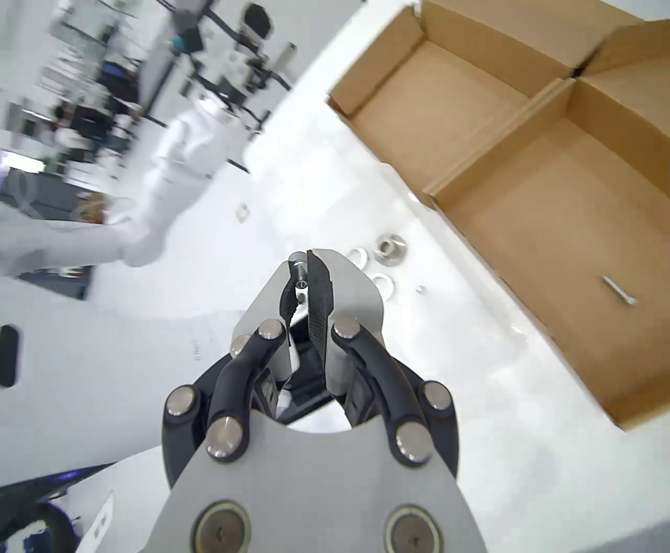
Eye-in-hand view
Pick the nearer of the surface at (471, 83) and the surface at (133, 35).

surface at (471, 83)

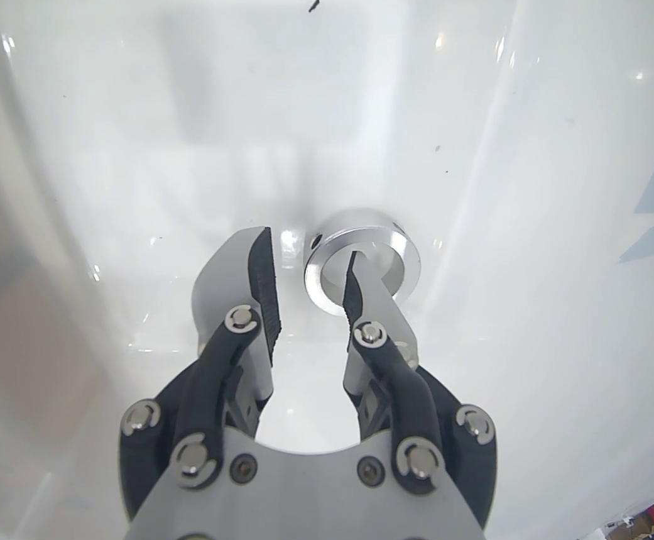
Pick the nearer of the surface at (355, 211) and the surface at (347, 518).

surface at (347, 518)

